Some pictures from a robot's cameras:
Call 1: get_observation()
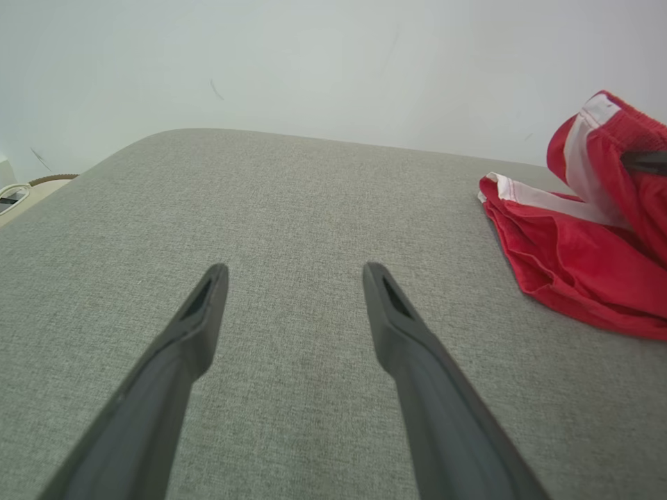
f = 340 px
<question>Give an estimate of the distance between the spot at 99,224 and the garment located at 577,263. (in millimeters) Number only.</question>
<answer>345</answer>
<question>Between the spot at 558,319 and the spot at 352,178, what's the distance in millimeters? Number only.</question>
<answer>202</answer>
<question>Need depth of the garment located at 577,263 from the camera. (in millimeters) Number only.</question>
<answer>233</answer>
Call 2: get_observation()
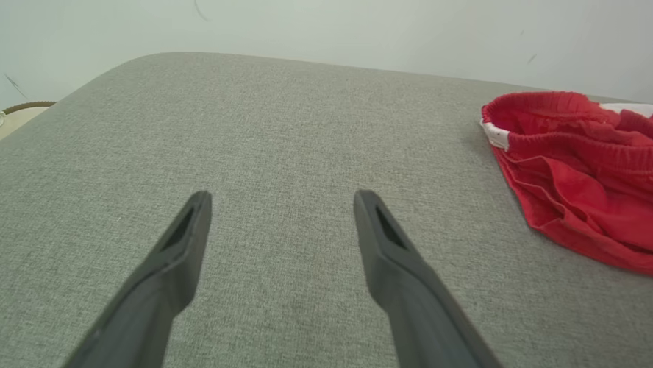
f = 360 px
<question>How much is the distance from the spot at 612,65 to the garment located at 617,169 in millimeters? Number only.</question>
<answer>467</answer>
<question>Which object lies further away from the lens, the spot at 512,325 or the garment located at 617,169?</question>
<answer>garment located at 617,169</answer>
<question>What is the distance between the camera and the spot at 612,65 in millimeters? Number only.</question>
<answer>601</answer>
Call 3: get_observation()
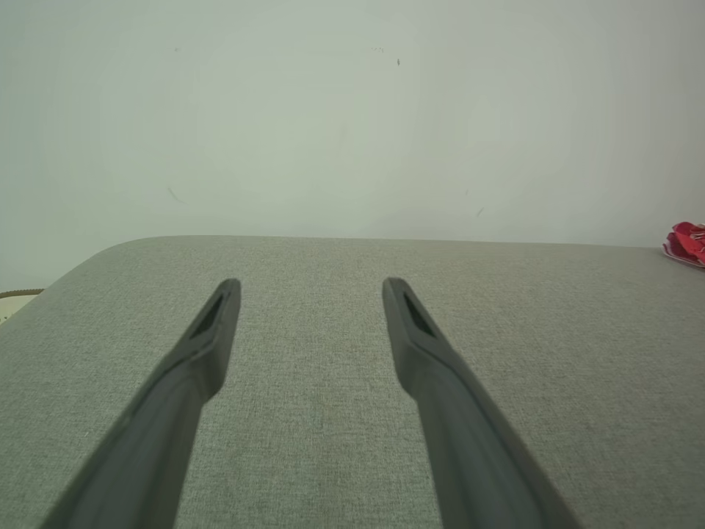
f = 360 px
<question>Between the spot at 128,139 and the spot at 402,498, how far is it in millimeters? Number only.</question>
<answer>643</answer>
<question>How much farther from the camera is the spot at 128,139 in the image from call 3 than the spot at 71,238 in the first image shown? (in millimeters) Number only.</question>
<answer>322</answer>
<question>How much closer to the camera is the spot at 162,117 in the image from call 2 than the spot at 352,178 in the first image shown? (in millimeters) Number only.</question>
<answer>47</answer>
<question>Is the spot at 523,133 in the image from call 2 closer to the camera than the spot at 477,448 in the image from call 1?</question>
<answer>nope</answer>
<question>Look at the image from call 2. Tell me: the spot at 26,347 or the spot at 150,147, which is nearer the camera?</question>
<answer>spot at 26,347</answer>
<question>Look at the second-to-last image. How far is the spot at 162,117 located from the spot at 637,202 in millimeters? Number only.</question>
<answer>347</answer>
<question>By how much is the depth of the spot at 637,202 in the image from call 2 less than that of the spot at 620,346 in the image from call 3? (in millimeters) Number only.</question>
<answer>63</answer>
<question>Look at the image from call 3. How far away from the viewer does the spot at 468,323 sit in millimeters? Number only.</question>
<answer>318</answer>
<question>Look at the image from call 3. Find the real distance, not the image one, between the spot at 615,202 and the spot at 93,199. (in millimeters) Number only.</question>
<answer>942</answer>
